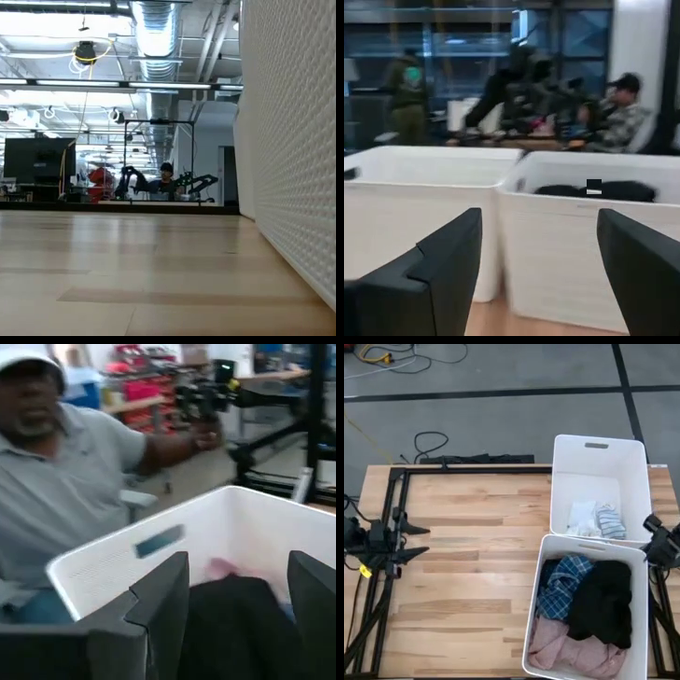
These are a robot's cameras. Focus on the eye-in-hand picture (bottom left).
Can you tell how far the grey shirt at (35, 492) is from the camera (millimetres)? 821 millimetres
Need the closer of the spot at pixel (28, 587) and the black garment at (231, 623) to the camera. The black garment at (231, 623)
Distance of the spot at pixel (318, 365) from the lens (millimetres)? 694 millimetres
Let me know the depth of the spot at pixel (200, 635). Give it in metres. 0.279 metres
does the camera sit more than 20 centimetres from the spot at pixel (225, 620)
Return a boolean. True
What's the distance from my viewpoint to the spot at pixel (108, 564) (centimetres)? 39.7 centimetres
